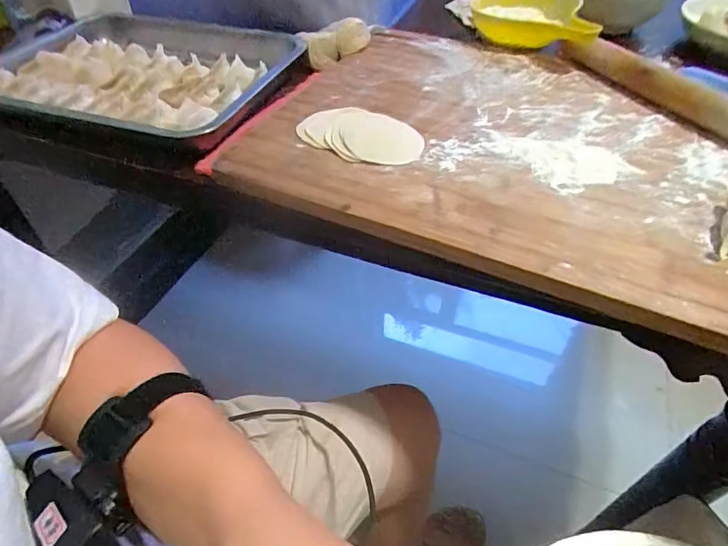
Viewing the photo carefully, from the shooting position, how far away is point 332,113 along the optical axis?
0.49 metres

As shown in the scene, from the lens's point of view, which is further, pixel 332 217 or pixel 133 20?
pixel 133 20

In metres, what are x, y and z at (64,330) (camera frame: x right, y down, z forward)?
(-0.179, 0.034, 0.275)

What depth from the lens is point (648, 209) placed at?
15.13 inches

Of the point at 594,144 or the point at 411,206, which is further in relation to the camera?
the point at 594,144

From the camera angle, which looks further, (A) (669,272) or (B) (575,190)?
(B) (575,190)

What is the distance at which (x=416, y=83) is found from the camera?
547 millimetres

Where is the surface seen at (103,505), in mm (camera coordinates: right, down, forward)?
(-142, 126, 250)

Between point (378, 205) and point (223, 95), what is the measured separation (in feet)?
0.92

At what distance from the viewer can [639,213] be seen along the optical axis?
15.01 inches

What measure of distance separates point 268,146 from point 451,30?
0.44 m

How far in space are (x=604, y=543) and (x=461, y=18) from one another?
27.61 inches

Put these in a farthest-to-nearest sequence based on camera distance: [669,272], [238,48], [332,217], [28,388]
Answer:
[238,48]
[332,217]
[669,272]
[28,388]

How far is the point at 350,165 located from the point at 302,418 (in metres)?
0.27

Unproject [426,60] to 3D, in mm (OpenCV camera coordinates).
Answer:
(78, -266, 583)

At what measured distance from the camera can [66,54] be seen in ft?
2.05

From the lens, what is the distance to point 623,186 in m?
0.41

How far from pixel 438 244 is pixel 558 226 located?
0.325 ft

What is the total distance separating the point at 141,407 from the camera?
264mm

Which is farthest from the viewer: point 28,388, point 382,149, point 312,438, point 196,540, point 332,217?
point 312,438

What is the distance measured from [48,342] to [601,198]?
0.42 m

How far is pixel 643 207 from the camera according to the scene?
388 millimetres

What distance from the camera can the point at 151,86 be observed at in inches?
22.77
